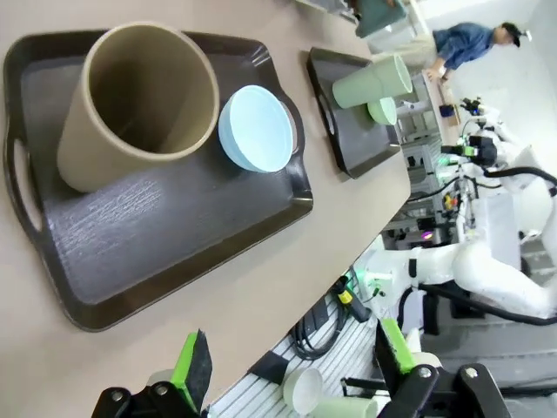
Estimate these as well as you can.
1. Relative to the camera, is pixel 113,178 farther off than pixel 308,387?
No
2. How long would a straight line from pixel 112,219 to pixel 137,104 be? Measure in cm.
~11.6 centimeters
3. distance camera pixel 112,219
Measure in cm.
~28.1 centimeters
